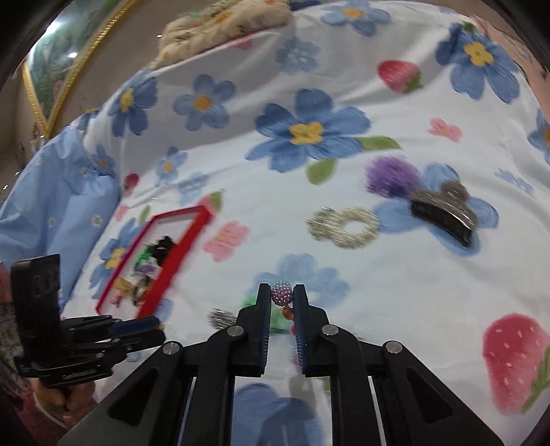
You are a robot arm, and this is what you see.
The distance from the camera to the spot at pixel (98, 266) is 48.1 centimetres.
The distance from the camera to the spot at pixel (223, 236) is 33.7 centimetres.
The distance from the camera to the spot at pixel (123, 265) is 40.0 centimetres.
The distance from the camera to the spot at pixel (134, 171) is 63.8 centimetres.
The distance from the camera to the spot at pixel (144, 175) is 63.6 centimetres.
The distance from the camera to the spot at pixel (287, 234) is 27.9 centimetres.
